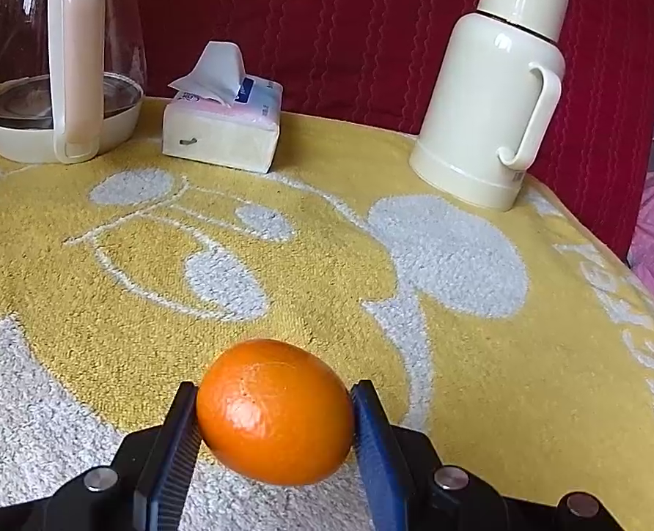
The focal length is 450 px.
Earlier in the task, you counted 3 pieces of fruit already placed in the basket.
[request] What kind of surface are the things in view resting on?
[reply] A fuzzy yellow cloth with pale grey patterns
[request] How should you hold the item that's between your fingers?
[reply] Gently, without squeezing hard
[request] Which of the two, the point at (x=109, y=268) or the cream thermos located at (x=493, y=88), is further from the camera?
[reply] the cream thermos located at (x=493, y=88)
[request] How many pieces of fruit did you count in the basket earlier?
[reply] I counted 3 pieces of fruit in the basket.
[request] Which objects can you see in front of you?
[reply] An orange, tissue pack, cream thermos and glass jug
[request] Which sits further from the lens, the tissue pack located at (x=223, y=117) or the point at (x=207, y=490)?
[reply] the tissue pack located at (x=223, y=117)
